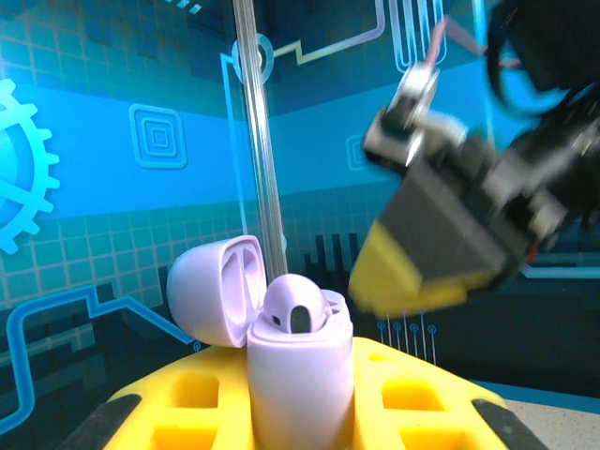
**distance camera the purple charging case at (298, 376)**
58mm

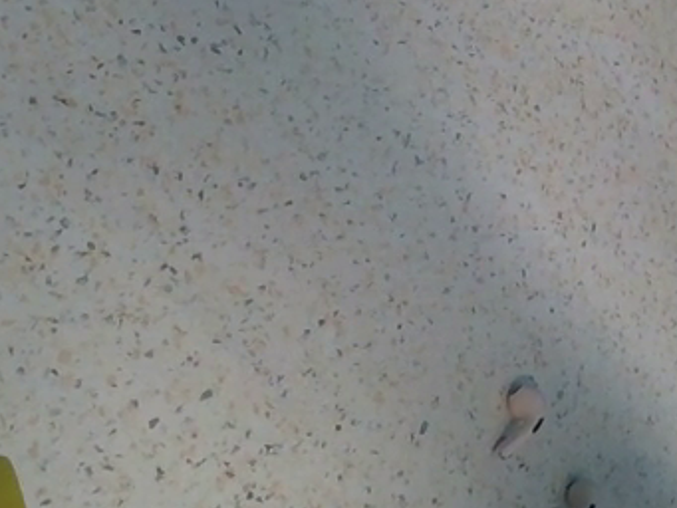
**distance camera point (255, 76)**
267mm

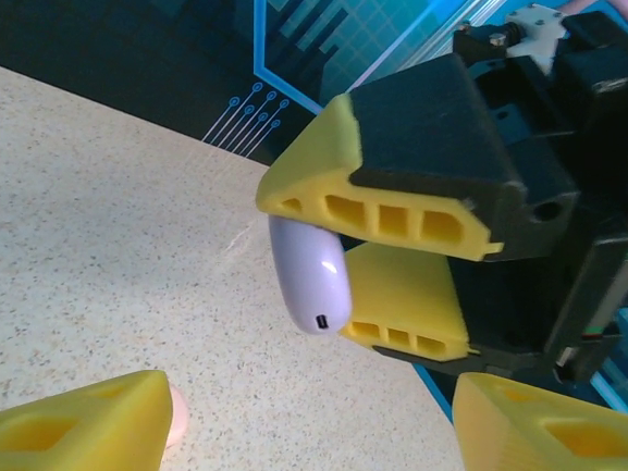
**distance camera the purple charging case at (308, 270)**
116mm

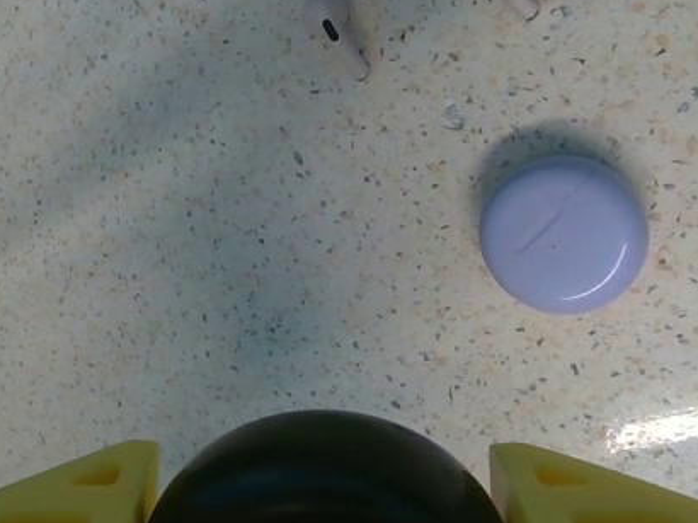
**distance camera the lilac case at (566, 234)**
198mm

